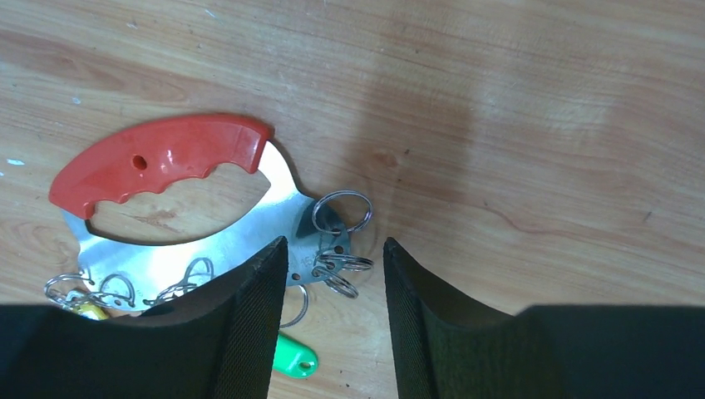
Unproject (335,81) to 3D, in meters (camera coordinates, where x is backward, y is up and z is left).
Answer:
(-0.128, 0.041, 0.005)

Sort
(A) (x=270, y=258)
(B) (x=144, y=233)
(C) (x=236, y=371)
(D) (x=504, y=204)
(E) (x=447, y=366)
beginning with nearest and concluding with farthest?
1. (E) (x=447, y=366)
2. (C) (x=236, y=371)
3. (A) (x=270, y=258)
4. (D) (x=504, y=204)
5. (B) (x=144, y=233)

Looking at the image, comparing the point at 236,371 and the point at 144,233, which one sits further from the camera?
the point at 144,233

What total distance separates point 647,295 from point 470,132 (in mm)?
100

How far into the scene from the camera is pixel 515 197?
13.5 cm

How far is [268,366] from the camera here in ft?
0.342

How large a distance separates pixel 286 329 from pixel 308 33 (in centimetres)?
14.1

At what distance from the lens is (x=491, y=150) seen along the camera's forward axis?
0.129 metres

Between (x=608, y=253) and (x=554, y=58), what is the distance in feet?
0.258

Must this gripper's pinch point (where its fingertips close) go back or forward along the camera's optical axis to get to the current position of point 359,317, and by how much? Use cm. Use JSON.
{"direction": "forward", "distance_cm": 2.4}

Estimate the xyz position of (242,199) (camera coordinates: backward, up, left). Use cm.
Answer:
(-15.6, -0.1, 4.7)

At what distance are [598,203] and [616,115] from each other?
0.032 metres

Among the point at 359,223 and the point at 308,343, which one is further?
the point at 308,343

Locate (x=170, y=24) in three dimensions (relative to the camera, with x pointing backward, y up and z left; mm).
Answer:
(-130, 63, 66)

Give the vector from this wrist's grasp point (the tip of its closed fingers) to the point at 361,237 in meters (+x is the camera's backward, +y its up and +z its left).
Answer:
(-0.005, 0.002, -0.011)

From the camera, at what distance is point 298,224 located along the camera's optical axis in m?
0.153

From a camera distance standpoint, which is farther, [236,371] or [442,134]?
[442,134]

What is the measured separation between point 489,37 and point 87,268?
0.218 m

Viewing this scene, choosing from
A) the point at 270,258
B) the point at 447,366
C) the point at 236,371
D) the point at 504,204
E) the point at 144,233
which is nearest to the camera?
the point at 447,366

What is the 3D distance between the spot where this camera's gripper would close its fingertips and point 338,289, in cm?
3.0

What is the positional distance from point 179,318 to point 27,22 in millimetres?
151

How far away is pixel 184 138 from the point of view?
14.5 cm

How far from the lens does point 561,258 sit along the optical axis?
14.2 centimetres

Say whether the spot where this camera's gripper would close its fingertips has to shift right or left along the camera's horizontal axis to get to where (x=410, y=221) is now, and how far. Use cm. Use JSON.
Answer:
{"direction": "right", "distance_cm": 3.1}

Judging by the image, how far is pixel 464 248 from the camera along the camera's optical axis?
0.148m

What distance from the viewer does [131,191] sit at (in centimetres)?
16.0

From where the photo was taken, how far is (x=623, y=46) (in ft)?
0.358
